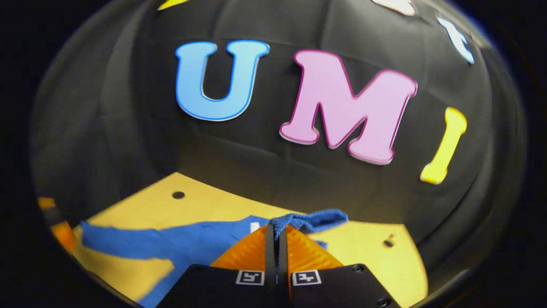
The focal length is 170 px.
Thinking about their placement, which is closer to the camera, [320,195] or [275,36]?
[275,36]

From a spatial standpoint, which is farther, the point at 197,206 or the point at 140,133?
the point at 140,133

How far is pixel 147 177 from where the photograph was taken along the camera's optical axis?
724mm

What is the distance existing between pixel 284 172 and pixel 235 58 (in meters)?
0.441

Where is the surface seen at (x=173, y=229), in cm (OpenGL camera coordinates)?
(-30.6, -26.2, -39.9)

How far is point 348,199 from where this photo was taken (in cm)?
54.4

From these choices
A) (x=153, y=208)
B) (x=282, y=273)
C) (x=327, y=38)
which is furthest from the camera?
(x=153, y=208)

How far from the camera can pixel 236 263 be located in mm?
78

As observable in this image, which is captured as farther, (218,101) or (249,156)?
(249,156)

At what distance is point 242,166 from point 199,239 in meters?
0.318

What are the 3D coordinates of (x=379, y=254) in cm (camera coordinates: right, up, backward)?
(36.7, -39.8, -39.8)

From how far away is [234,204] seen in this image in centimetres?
61.0

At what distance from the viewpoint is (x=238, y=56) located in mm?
414

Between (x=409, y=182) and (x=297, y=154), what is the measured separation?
16.85 inches

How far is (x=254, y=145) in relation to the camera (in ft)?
1.755

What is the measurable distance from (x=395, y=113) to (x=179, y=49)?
73.1 cm

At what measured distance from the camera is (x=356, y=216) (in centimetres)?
57.9

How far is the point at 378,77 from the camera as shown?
1.116 feet

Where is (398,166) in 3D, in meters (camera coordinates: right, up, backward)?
(0.398, -0.047, -0.432)

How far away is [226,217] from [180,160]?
35.1 cm

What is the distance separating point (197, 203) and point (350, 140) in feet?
1.880

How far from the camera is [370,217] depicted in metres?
0.568

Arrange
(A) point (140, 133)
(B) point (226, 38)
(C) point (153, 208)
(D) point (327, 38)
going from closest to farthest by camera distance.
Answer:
(D) point (327, 38) < (B) point (226, 38) < (C) point (153, 208) < (A) point (140, 133)
